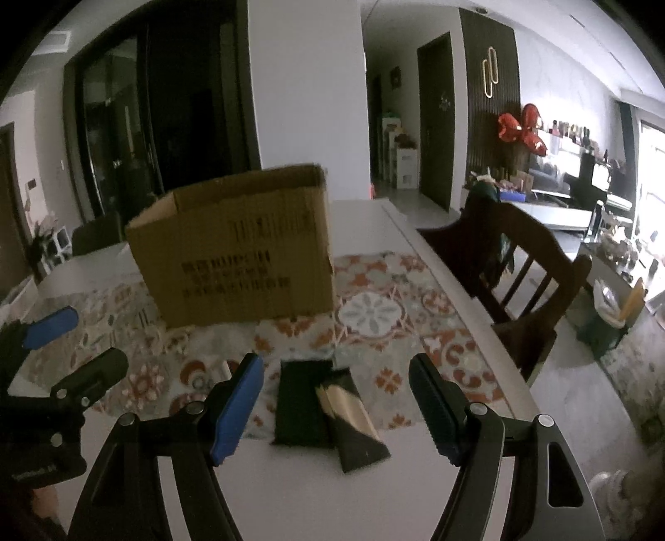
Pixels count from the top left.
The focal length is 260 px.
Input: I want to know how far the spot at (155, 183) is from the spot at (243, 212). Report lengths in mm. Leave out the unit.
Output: 1653
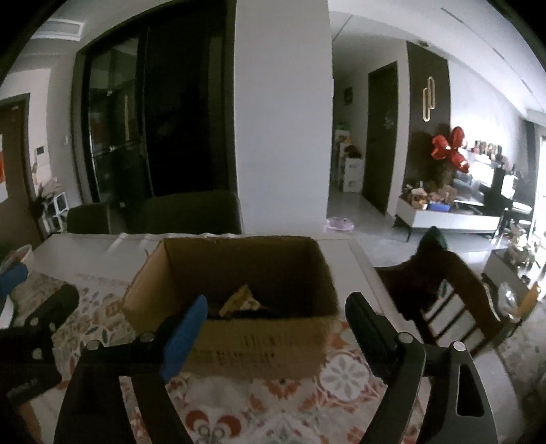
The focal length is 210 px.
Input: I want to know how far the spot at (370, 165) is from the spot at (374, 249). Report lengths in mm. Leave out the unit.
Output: 1659
